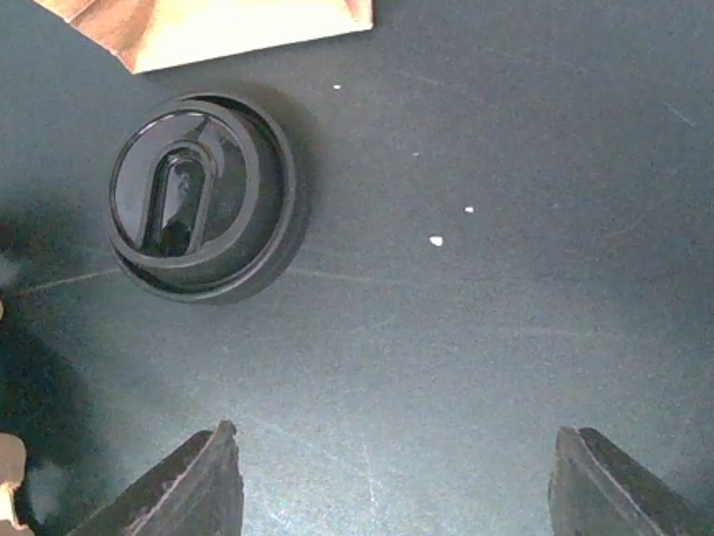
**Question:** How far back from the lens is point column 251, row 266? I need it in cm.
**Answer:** 25.4

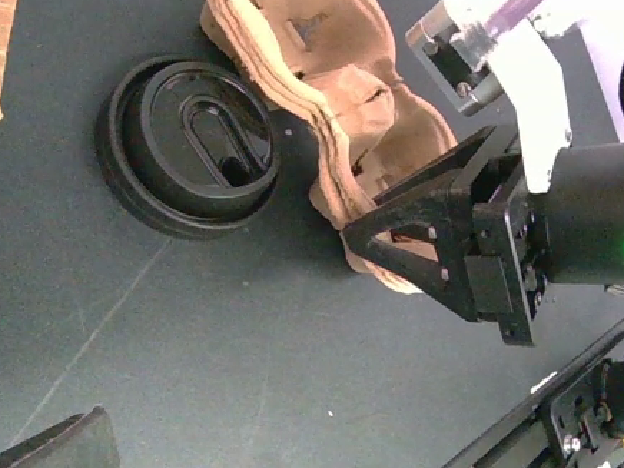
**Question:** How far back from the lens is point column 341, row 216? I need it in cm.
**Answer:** 28.9

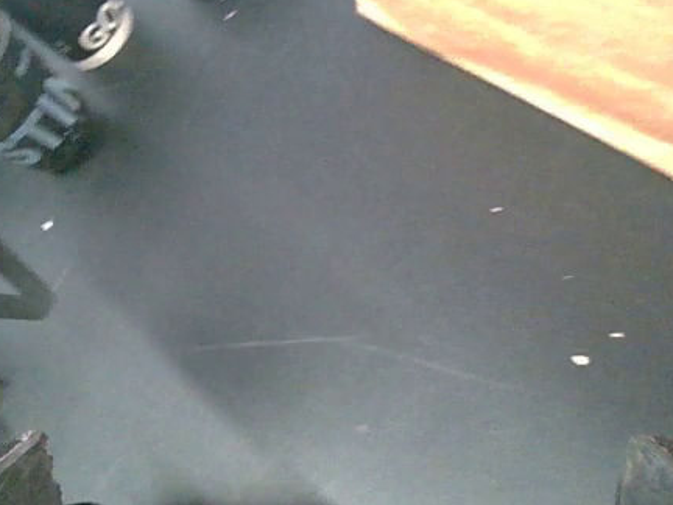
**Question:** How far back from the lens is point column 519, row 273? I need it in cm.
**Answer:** 27.6

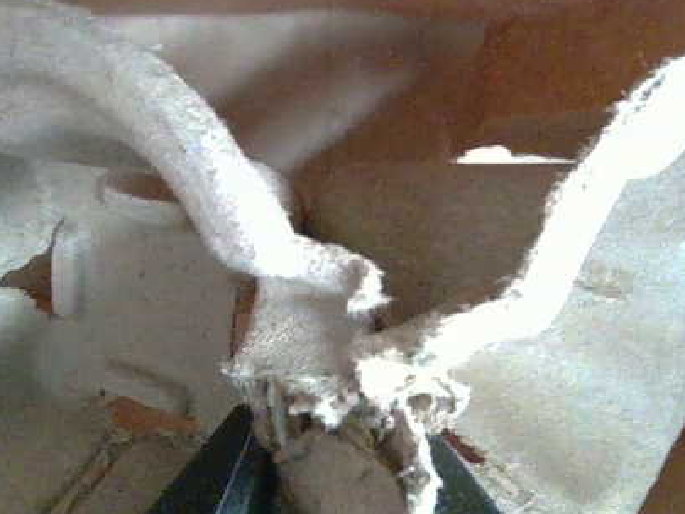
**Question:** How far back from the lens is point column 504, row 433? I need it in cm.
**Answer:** 13.1

